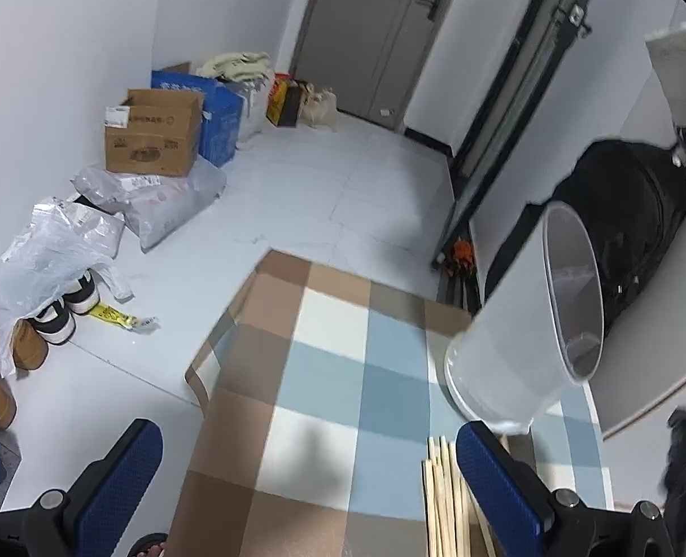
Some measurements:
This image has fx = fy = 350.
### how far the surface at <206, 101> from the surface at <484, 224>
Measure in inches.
approx 43.1in

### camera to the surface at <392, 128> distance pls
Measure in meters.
I'd say 2.312m.

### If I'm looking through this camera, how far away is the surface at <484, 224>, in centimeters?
Estimated at 129.1cm.

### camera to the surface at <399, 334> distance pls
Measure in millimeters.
It's 322mm away.

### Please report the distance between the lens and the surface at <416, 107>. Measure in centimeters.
Somewhere near 217.7cm.

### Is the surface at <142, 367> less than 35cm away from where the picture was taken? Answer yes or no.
no

